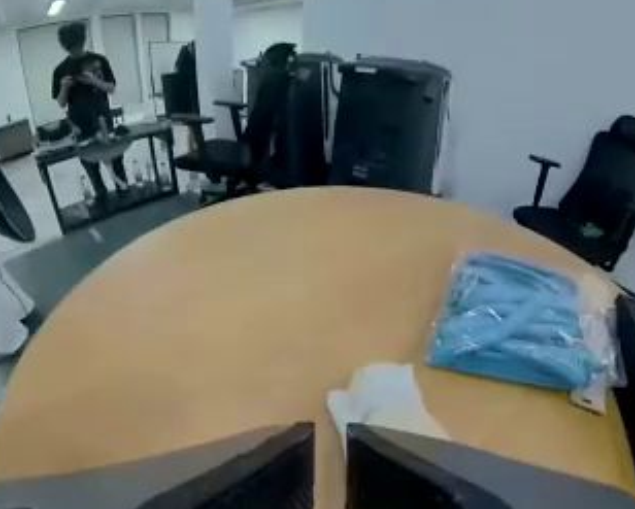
[request] Ranking the spot at pixel x=190, y=330 and the spot at pixel x=165, y=172 by distance from the camera, which comes out farther?
[reply] spot at pixel x=165, y=172
[request] Are the camera and the spot at pixel x=431, y=75 separated by more than 3 m? True or false?
[reply] False
[request] what is distance of the spot at pixel x=355, y=221 to the camera
Answer in m. A rough figure will do.
[reply] 0.6
[request] Compare the depth of the spot at pixel x=510, y=124 and the spot at pixel x=73, y=163. Which is farther?
[reply] spot at pixel x=73, y=163
[request] distance camera the spot at pixel x=97, y=217
Answer in m. A rough figure will do.
[reply] 2.2
